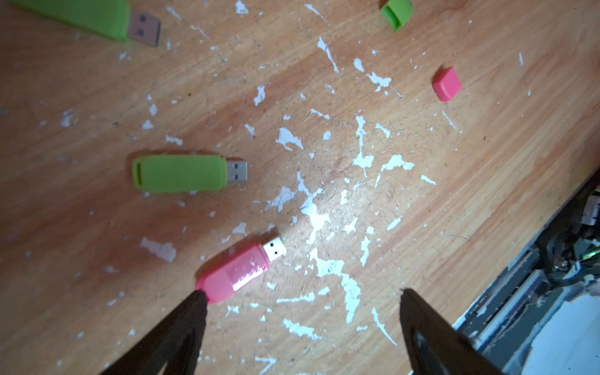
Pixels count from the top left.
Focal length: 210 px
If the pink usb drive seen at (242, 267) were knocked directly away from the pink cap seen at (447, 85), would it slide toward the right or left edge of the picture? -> Left.
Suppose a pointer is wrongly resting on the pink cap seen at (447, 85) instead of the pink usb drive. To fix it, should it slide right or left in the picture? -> Left.
